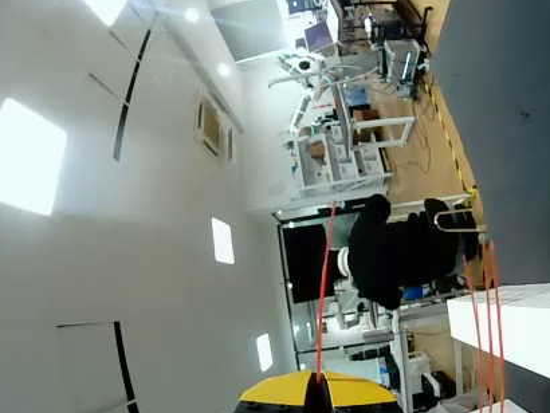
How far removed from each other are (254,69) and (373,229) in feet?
17.076

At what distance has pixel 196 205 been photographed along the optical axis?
3353mm

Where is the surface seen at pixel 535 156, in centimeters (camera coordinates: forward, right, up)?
(23.3, 31.1, 8.0)

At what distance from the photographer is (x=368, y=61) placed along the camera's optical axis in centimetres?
237.0

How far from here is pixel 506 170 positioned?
12.16 inches

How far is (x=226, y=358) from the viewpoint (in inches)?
122.67

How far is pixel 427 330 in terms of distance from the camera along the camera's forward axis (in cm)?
312.5

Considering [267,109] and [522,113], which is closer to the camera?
[522,113]

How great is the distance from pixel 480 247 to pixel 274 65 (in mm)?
5211

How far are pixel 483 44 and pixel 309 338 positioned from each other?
6176mm

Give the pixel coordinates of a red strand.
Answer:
(321, 310)

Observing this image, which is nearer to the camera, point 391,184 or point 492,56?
point 492,56

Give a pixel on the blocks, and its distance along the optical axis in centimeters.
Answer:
(546, 326), 12.7 centimeters

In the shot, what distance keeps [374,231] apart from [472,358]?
5.258ft

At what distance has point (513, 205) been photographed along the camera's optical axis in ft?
0.988

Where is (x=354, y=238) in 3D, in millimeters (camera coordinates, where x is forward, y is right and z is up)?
(1458, 423, -164)

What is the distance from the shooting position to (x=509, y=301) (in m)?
0.213

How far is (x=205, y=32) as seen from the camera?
155.72 inches

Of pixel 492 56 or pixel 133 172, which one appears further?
pixel 133 172
